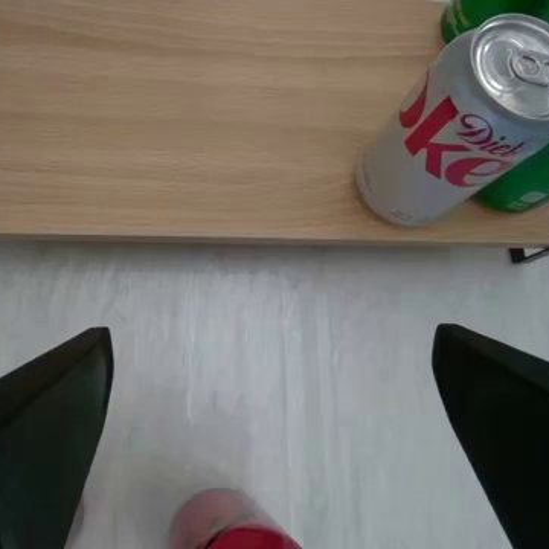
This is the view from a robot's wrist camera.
Input: Is moving up or moving down in the wrist cam view what aims the gripper at the silver cola can @ x=493, y=99?
Output: up
Input: What about the red can @ x=221, y=520, within 300 mm of the jaw tips? Return a boolean.
Output: true
Input: Looking at the image, is the silver cola can @ x=493, y=99 situated on the gripper's left or right?
Output: right
Input: Give the along-axis distance from the fingertip plane to the silver cola can @ x=493, y=99.
Output: approx. 125 mm
